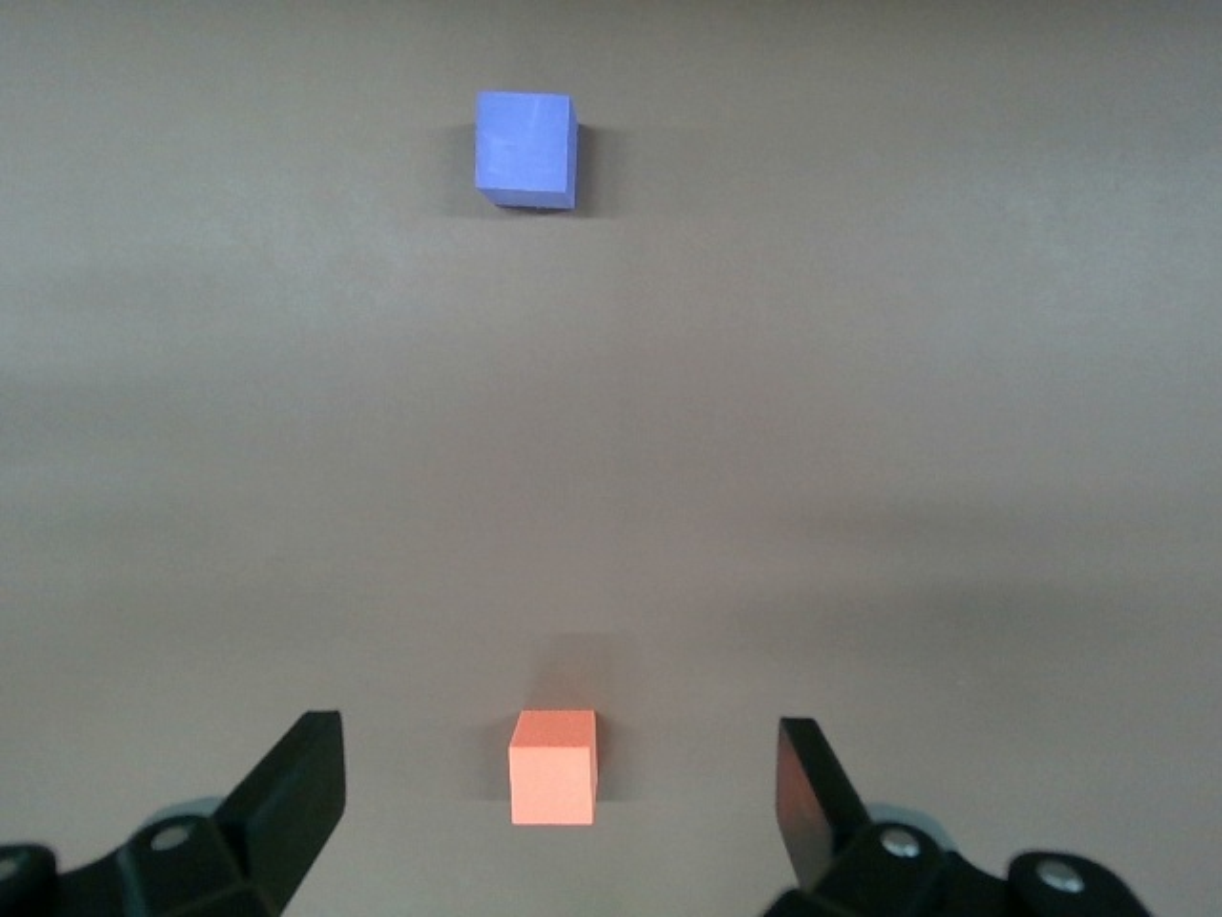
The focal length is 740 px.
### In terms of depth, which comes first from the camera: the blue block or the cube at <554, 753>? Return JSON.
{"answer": "blue block"}

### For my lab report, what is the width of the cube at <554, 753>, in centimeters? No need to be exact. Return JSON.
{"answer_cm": 6}

